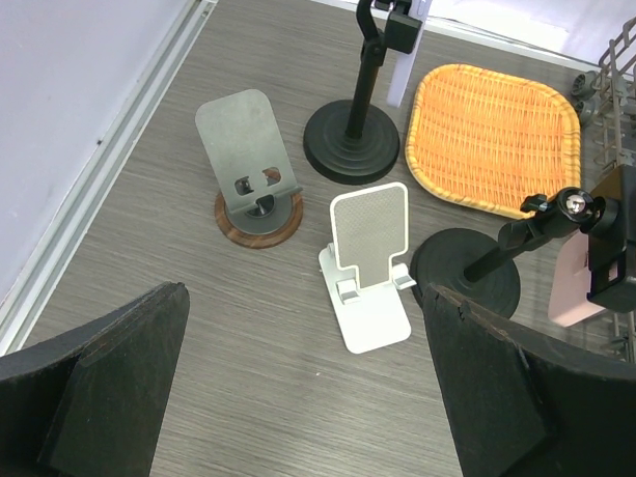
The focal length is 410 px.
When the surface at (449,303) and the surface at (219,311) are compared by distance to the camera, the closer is the surface at (449,303).
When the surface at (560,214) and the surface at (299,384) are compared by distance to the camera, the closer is the surface at (560,214).
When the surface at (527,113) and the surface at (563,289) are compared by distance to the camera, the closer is the surface at (563,289).
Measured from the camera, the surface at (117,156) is 18.9 inches away.
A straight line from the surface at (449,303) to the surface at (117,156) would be 18.4 inches long.
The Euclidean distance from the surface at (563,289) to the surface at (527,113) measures 11.5 inches.
